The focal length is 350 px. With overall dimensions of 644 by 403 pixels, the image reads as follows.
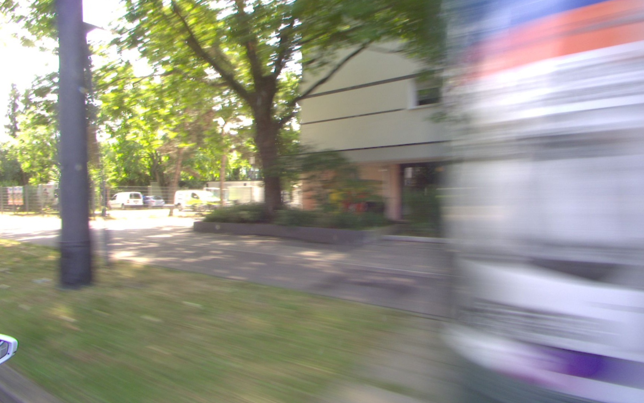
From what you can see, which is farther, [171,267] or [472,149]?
[171,267]

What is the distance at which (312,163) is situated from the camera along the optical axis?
9.42 m

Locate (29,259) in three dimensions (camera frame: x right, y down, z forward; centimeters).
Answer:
(-663, 127, 788)

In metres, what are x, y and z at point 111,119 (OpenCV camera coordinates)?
(-9.16, -3.43, 15.15)

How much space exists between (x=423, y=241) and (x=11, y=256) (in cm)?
1012

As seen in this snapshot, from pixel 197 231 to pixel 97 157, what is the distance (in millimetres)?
5446

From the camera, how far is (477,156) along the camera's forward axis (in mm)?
2066

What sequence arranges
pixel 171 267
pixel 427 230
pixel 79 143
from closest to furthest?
pixel 79 143 → pixel 171 267 → pixel 427 230

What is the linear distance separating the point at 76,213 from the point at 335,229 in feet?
18.5

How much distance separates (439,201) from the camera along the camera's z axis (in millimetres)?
9272

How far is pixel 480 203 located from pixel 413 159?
39.4 ft

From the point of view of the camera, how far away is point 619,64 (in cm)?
146

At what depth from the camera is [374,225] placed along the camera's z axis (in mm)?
9625

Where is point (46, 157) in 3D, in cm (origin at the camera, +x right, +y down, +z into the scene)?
(-2259, -347, 2861)

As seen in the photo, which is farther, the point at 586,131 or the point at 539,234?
the point at 539,234

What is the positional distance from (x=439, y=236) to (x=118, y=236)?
982 centimetres

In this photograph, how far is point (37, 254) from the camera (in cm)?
838

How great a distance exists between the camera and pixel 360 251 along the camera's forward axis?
306 inches

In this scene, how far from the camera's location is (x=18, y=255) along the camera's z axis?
8401 millimetres

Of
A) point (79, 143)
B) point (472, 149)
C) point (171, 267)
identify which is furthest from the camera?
point (171, 267)

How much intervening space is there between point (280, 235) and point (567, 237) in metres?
8.92

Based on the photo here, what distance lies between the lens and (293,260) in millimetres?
6938

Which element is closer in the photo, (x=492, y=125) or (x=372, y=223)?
(x=492, y=125)
